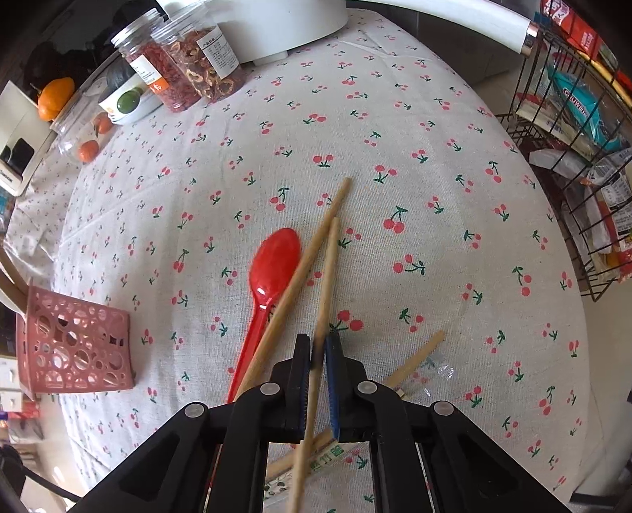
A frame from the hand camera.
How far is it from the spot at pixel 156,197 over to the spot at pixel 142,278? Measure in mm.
Roughly 76 millimetres.
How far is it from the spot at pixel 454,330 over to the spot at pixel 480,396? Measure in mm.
Roughly 42 millimetres.
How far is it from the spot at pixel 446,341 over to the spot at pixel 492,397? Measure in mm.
Roughly 45 millimetres.
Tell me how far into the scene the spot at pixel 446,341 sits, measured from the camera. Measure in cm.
Roughly 11.1 centimetres.
